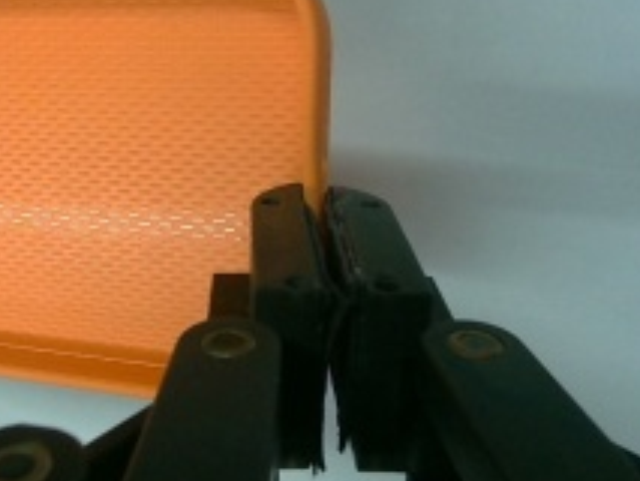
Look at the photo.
depth at pixel 94,431 (cm): 19.8
pixel 611,70 depth from viewpoint (cm): 14.5
estimated depth of pixel 43,398 (cm): 20.5
pixel 130,329 ↔ pixel 611,70 distance (cm): 11.4
pixel 199,217 z distance from camera (cm): 10.2
pixel 133,368 depth (from camera) (cm): 10.5
